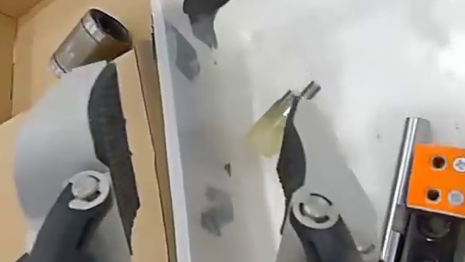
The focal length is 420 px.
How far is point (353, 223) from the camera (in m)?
0.091
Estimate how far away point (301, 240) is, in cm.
8.8
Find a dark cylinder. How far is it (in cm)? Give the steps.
Position in the image: (89, 41)
Edges: (58, 46), (125, 27)
Apparent size = √((125 - 58)² + (46 - 27)²) = 70 px
True size ≈ 6.9 cm
Distance from the camera = focal length · true size / apparent size = 420 · 6.9 / 70 = 41.4 cm
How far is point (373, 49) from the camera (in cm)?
27.2
